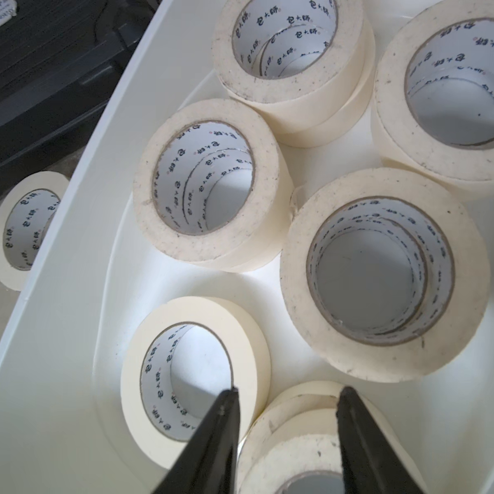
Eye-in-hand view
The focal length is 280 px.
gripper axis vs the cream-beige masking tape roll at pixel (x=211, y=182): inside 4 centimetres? No.
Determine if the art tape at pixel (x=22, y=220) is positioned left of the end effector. Yes.
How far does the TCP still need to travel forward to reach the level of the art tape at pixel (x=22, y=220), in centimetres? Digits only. 21.7
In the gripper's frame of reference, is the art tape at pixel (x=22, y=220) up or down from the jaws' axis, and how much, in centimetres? down by 2.4
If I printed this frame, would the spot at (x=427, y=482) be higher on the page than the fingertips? No.
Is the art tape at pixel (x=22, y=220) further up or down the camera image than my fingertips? Up.
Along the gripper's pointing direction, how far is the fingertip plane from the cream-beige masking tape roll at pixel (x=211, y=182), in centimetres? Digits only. 20.5
